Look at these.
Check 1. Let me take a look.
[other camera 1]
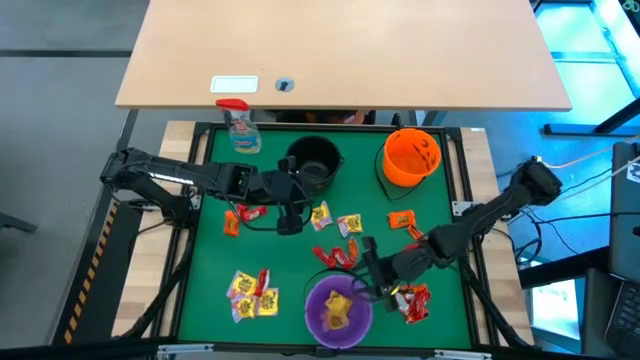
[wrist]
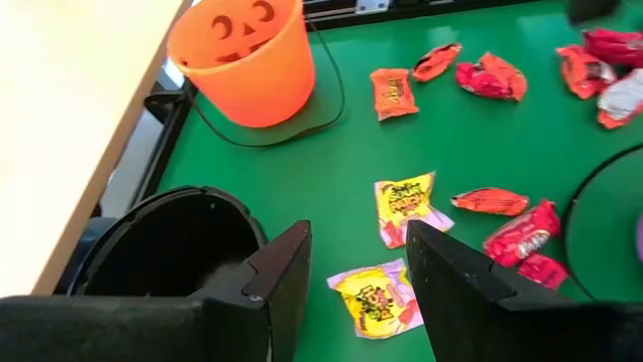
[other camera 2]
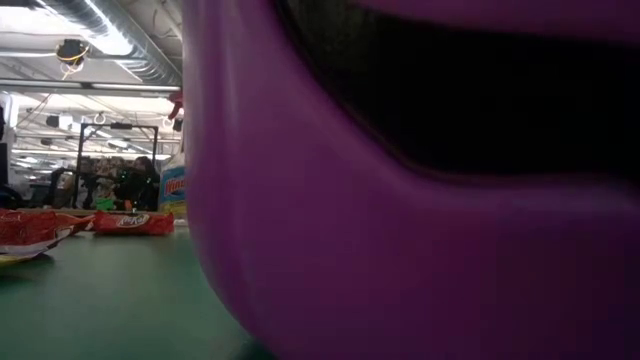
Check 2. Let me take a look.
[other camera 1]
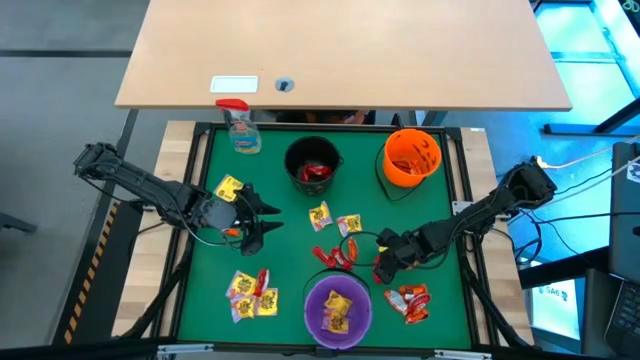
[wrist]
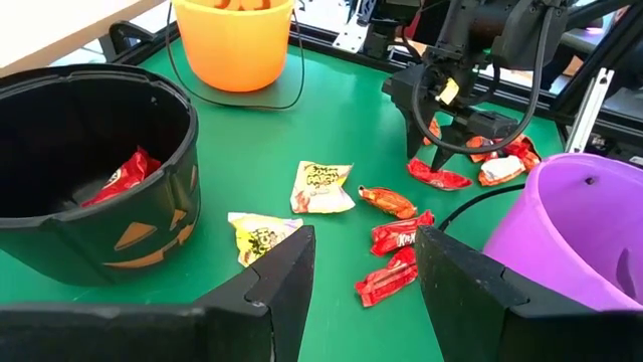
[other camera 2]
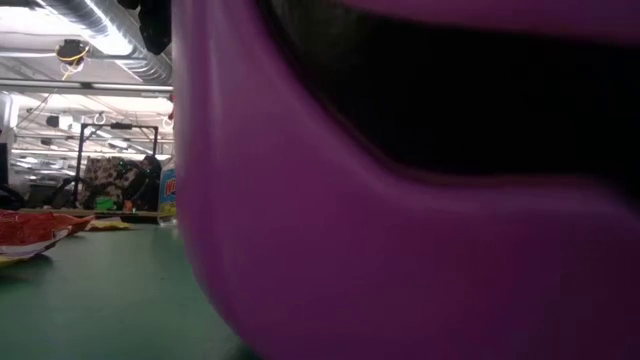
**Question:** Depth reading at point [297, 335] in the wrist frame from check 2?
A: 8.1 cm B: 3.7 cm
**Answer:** A

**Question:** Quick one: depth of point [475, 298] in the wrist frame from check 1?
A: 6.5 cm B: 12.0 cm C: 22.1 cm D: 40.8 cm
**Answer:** A

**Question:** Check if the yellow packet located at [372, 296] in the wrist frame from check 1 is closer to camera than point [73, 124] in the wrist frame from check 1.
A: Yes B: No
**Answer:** A

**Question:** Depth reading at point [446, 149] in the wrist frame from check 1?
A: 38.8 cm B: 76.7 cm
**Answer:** A

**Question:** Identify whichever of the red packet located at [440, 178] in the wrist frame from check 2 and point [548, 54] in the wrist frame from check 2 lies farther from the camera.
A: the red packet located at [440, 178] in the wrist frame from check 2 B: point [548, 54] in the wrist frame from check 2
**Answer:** A

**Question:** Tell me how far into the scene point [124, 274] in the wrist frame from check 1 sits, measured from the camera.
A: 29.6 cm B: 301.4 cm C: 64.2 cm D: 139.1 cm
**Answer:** A

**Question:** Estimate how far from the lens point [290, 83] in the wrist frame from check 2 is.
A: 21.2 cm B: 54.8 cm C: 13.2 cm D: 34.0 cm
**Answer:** B

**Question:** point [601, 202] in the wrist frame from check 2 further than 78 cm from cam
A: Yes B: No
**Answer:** B

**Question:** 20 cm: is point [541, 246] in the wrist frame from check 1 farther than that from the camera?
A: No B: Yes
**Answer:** B

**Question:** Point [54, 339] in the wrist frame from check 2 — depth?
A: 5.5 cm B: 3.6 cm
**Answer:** B

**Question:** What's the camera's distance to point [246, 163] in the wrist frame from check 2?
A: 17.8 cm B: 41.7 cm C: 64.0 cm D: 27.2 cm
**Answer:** B

